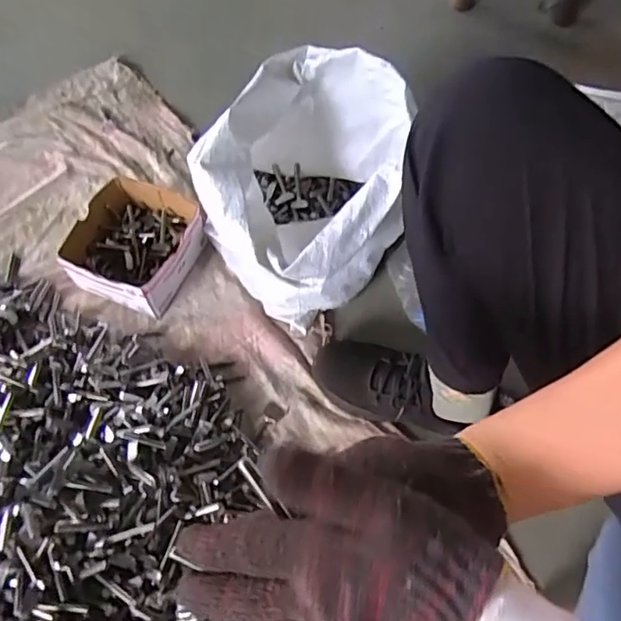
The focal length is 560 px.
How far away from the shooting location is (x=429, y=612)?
23.7cm

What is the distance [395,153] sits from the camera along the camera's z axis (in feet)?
2.031

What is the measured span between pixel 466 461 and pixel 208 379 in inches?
17.88

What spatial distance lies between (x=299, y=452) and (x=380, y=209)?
13.46 inches

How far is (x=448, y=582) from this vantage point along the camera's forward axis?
9.32 inches

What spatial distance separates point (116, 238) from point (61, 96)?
0.357m

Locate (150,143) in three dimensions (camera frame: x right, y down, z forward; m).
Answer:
(-0.255, -0.265, 0.888)

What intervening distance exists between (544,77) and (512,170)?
0.207 ft

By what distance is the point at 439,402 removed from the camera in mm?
595

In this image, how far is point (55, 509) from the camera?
58.0 centimetres

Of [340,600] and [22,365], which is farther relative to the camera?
[22,365]

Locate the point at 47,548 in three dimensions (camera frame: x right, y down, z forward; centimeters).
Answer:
(-26.5, 24.0, 56.4)

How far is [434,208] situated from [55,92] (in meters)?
0.813

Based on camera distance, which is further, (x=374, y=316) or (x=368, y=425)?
(x=374, y=316)

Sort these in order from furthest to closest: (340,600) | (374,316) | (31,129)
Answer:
(31,129), (374,316), (340,600)

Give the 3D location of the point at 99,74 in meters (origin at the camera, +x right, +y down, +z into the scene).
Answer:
(-0.365, -0.408, 0.963)

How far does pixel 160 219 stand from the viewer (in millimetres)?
780

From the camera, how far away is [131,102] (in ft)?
3.069

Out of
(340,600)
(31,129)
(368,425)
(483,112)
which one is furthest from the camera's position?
(31,129)

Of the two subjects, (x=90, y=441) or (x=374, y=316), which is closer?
(x=90, y=441)

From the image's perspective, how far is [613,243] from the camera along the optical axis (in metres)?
0.419

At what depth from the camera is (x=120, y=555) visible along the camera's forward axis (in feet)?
1.880

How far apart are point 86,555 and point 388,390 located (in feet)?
1.185
